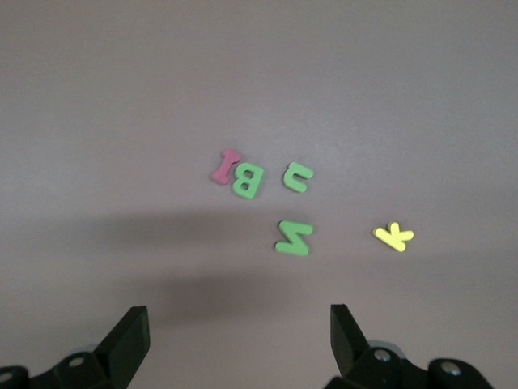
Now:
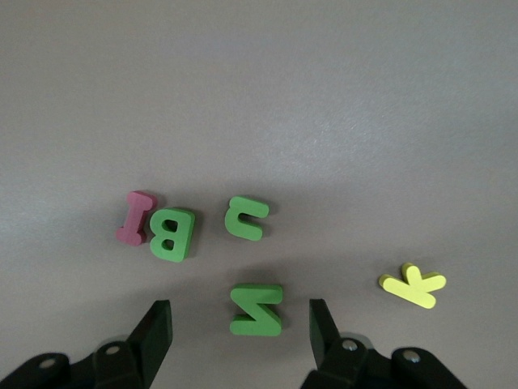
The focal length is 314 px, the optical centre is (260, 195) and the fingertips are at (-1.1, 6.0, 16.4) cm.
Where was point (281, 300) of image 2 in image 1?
[311, 233]
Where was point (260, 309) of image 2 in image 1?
[296, 237]
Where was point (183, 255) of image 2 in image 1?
[253, 195]
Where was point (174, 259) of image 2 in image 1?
[247, 196]
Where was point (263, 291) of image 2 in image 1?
[300, 225]
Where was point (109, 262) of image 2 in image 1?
[202, 192]
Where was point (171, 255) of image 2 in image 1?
[246, 194]
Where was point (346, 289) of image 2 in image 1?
[351, 233]
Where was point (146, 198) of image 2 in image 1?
[235, 155]
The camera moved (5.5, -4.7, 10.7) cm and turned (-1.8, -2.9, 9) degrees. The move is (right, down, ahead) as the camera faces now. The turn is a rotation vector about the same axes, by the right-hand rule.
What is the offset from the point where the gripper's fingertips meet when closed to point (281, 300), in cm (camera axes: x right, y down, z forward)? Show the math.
Same point in image 1: (311, 233)
Lens distortion: small
Corrected for the turn = (311, 233) rotated by (1.8, 2.9, -9) degrees = (332, 214)
Parallax in y = 214 − 300 = -86 px
Pixels from centre = 214 − 195 = 19 px
Depth = (focal length × move down − pixels from centre × move ahead) ÷ parallax = (314 × (-4.7) − 19 × 10.7) ÷ (-86) = (-1475.8 − 203.3) ÷ (-86) = -1679.1 ÷ (-86) = 19.5 cm
Right of the camera = (x − centre x) × depth ÷ focal length = (281 − 260) × 19.5 ÷ 314 = 1.3 cm
Down from the camera = (y − centre y) × depth ÷ focal length = (300 − 195) × 19.5 ÷ 314 = 6.5 cm
From the fingertips = (right, down, depth) − fingertips = (1.3, 6.5, 19.5) − (-1.1, 6.0, 16.4) = (2.4, 0.5, 3.1) cm
Would the fingertips close on that exact spot? no
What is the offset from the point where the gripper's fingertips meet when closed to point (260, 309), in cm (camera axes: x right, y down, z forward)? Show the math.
Same point in image 1: (296, 237)
Lens distortion: small
Corrected for the turn = (296, 237) rotated by (1.8, 2.9, -9) degrees = (317, 220)
Parallax in y = 220 − 309 = -89 px
Pixels from centre = 220 − 195 = 25 px
Depth = (focal length × move down − pixels from centre × move ahead) ÷ parallax = (314 × (-4.7) − 25 × 10.7) ÷ (-89) = (-1475.8 − 267.5) ÷ (-89) = -1743.3 ÷ (-89) = 19.6 cm
Right of the camera = (x − centre x) × depth ÷ focal length = (260 − 260) × 19.6 ÷ 314 = 0.0 cm
Down from the camera = (y − centre y) × depth ÷ focal length = (309 − 195) × 19.6 ÷ 314 = 7.1 cm
From the fingertips = (right, down, depth) − fingertips = (0.0, 7.1, 19.6) − (-1.1, 6.0, 16.4) = (1.1, 1.1, 3.2) cm
Would the fingertips close on that exact spot? no
